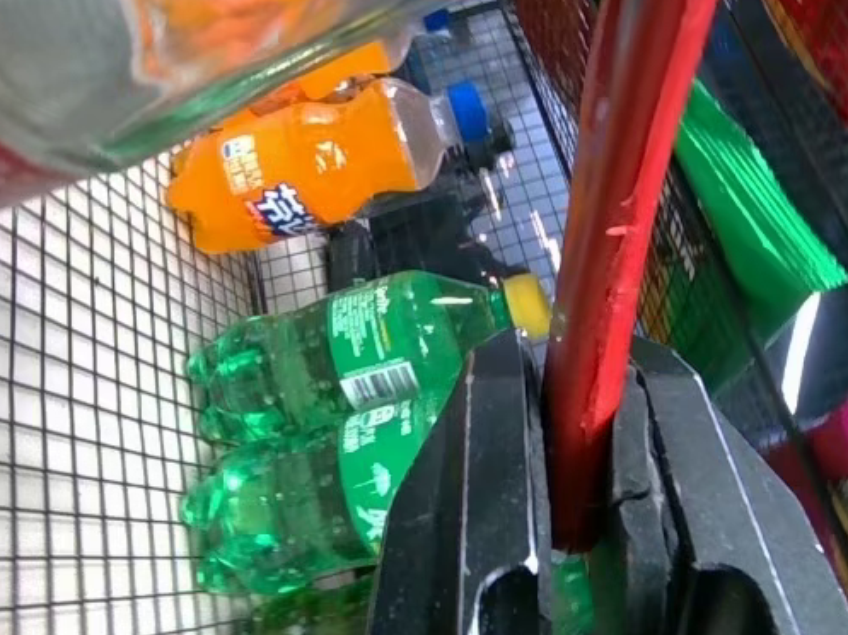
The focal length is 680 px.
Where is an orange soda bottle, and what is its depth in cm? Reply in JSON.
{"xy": [294, 169], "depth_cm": 31.0}
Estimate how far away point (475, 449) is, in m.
0.069
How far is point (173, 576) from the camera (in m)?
0.236
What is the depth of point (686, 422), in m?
0.071
